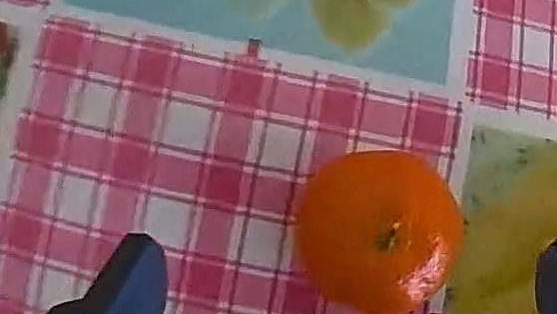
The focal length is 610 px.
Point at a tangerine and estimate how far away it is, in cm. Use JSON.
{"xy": [378, 232], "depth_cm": 13.1}
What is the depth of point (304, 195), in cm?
14.1
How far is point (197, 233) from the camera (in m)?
0.157
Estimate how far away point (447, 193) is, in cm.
14.6
